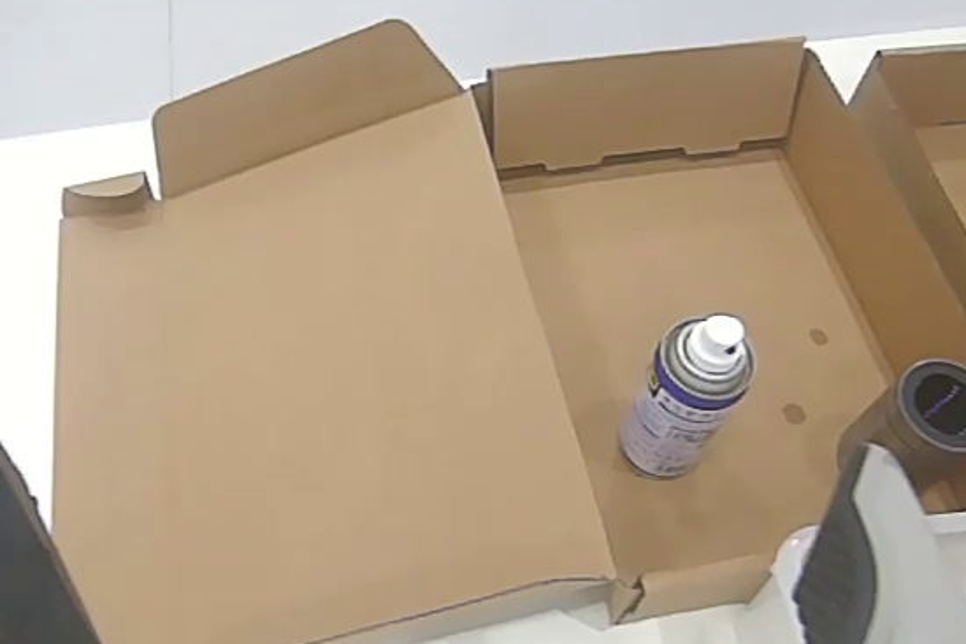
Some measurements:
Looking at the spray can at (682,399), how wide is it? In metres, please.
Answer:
0.038 metres.
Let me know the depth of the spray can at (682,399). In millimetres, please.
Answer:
383 millimetres.
